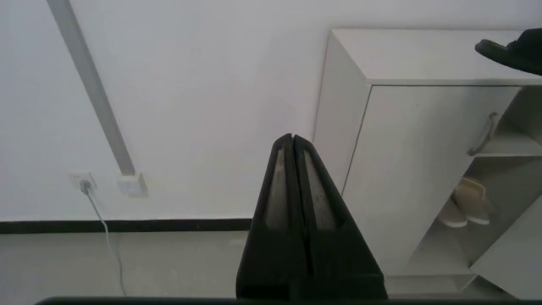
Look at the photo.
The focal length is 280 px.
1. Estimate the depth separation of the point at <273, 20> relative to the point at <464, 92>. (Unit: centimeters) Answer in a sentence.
The distance from the camera to the point at <273, 20> exceeds that to the point at <464, 92> by 19.3 centimetres.
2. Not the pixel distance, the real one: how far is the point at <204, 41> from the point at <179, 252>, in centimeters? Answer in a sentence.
Measured point to point, the point at <204, 41> and the point at <179, 252> are 77.1 centimetres apart.
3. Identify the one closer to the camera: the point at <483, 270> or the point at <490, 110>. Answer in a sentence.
Of the point at <490, 110> and the point at <483, 270>, the one nearer the lens is the point at <490, 110>.
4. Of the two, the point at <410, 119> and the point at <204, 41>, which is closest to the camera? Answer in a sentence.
Between the point at <410, 119> and the point at <204, 41>, the lens is nearest to the point at <410, 119>.
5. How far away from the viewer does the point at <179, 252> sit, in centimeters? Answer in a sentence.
The distance from the camera to the point at <179, 252> comes out to 105.4 centimetres.
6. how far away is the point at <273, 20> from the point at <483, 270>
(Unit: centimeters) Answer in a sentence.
The direct distance between the point at <483, 270> and the point at <273, 20> works out to 95.8 centimetres.
